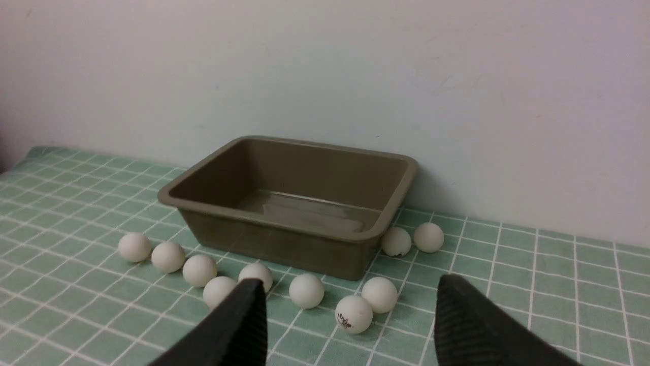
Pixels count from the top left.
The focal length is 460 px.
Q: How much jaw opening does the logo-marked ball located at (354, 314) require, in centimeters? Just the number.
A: 3.8
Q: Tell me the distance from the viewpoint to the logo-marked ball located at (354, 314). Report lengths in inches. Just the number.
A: 19.0
